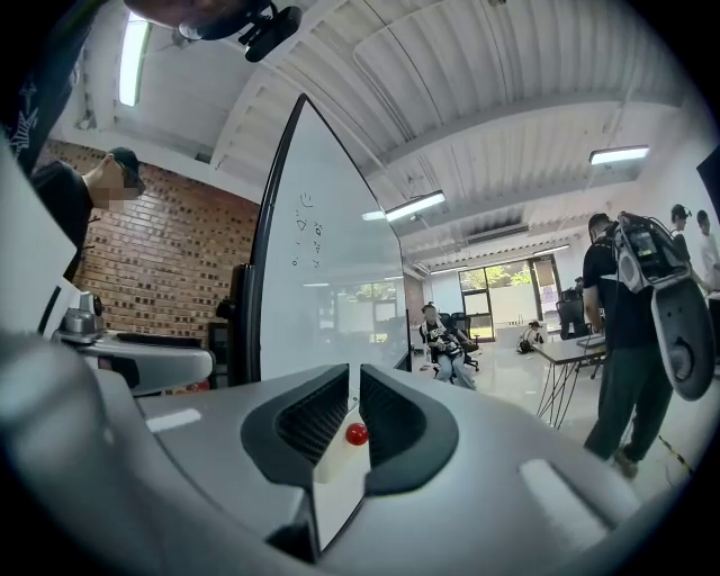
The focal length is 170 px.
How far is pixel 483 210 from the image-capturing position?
212.1 centimetres

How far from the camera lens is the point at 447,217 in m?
2.466

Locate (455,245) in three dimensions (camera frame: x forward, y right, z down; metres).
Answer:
(3.354, 2.045, -0.827)

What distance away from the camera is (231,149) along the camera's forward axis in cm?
119.6

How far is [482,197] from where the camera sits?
2046mm

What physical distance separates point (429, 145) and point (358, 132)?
660 mm

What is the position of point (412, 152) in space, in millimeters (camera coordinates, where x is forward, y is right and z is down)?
(1308, 481, -1218)

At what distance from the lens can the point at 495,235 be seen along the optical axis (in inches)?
103.94

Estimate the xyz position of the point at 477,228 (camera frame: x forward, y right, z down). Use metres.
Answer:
(2.897, 2.321, -1.093)

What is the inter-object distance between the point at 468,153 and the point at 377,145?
1.007 m

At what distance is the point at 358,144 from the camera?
4.575 feet

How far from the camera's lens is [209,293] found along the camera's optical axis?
1150 mm

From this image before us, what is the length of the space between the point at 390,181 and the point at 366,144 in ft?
1.747

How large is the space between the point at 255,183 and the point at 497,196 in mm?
3339

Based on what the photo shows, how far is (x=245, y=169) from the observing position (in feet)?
4.872

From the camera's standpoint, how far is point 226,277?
128.5 cm

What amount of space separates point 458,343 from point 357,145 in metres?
2.453
